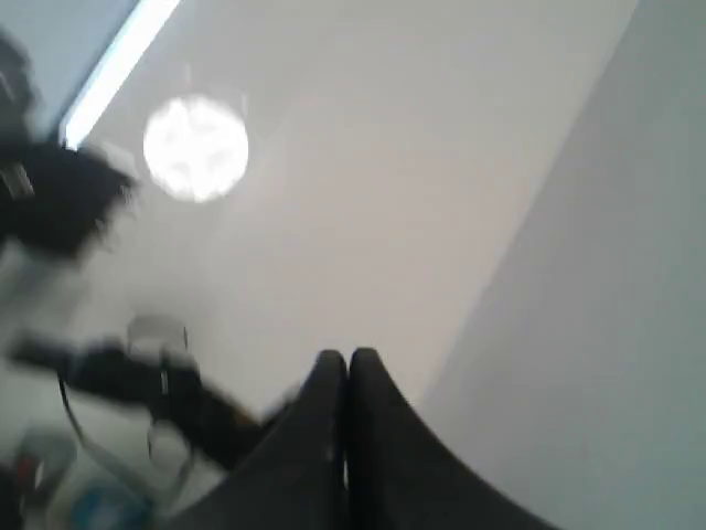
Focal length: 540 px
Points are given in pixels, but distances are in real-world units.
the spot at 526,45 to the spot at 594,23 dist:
5 inches
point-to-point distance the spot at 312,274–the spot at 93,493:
15 inches
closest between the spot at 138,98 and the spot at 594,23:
The spot at 138,98
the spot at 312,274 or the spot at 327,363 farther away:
The spot at 312,274
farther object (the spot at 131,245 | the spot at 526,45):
The spot at 526,45
